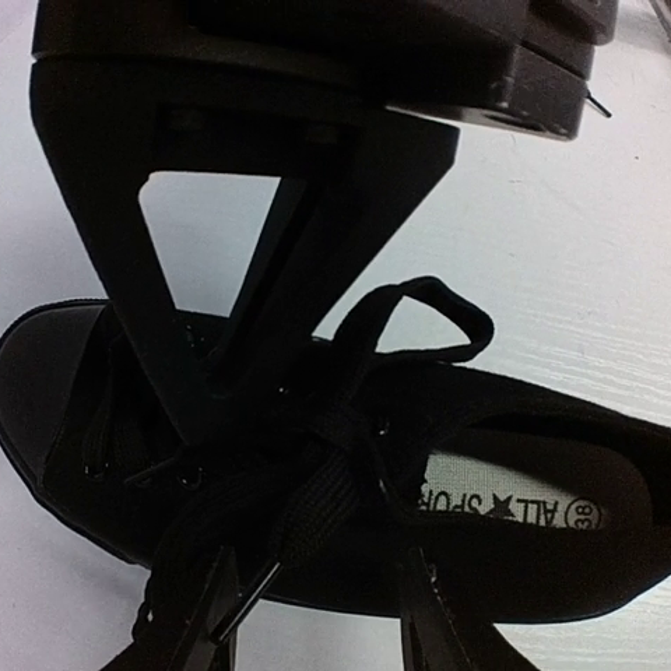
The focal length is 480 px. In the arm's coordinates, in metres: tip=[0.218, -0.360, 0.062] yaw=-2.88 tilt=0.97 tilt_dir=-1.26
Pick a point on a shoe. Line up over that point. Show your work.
Shoe: at (431, 492)
Where the gripper would land: (333, 569)
Gap right in the image ≈ 0.029 m
Gap up in the image ≈ 0.022 m
Image right, in the arm's axes = (cos(yaw), sin(yaw)) = (cos(-2.88), sin(-2.88)) = (-0.966, -0.259)
Image up, in the arm's axes = (-sin(yaw), cos(yaw)) = (0.259, -0.966)
Move = gap right × image right + gap up × image up = 0.029 × (-0.966, -0.259) + 0.022 × (0.259, -0.966) = (-0.022, -0.029) m
Target = tip + move = (0.218, -0.360) + (-0.022, -0.029) = (0.196, -0.389) m
Length of the move = √((-0.022)² + (-0.029)²) = 0.036 m
Lined up already (within 0.02 m)? 0.036 ≥ 0.02, so no
